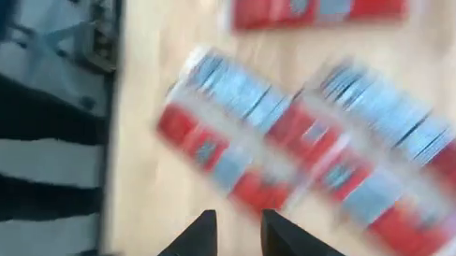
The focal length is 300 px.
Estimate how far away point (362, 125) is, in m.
0.254
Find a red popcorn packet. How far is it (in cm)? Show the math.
Pixel: (251, 13)
Edge pixels: (224, 14), (404, 14)
Size in pixels = 404 - 224 = 180 px
Real size: about 17.1 cm
Depth = focal length * real size / size in pixels = 300 * 17.1 / 180 = 28.5 cm
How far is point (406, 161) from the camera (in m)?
0.240
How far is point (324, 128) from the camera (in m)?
0.258
